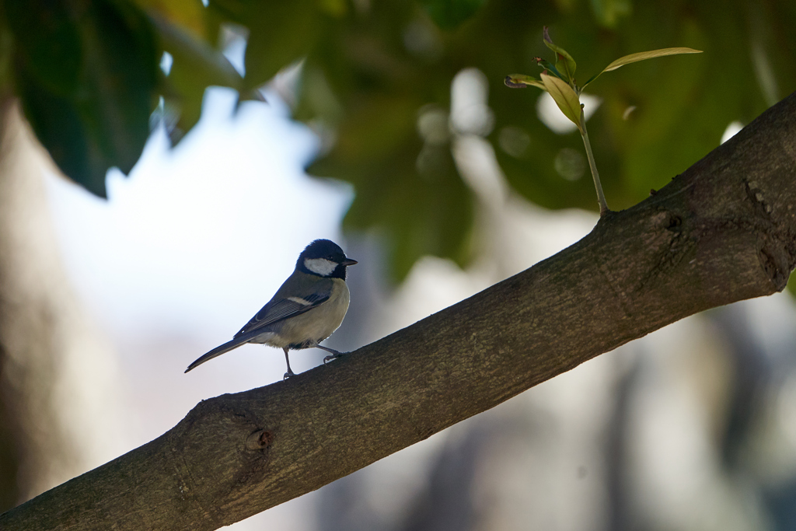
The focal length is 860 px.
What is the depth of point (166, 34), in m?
0.524
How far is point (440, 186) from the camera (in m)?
0.536
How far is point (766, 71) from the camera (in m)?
0.456
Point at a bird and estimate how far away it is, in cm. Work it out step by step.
Position in the image: (300, 306)
Opposite edges: (186, 372), (351, 259)
Size in pixels = √((351 - 186)² + (372 - 259)²) = 200 px
True size ≈ 13.3 cm
Distance from the camera = focal length × true size / size in pixels = 860 × 13.3 / 200 = 57.2 cm
